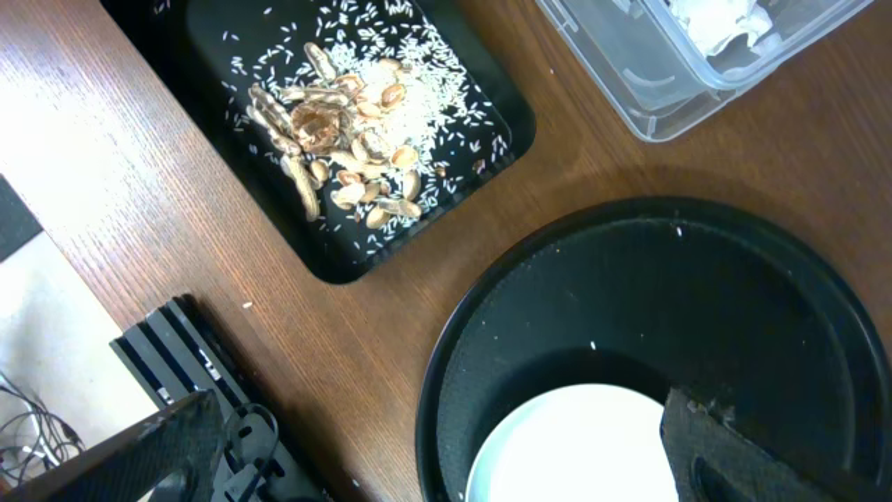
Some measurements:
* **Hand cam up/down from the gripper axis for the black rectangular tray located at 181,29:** up
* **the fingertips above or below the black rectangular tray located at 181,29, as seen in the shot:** below
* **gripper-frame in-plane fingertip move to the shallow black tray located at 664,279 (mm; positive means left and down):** [-170, 103]
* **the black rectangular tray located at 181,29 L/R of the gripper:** left
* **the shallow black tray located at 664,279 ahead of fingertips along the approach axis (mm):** 239
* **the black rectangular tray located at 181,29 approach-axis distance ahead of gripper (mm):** 307
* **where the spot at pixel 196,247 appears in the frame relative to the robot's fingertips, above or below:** above
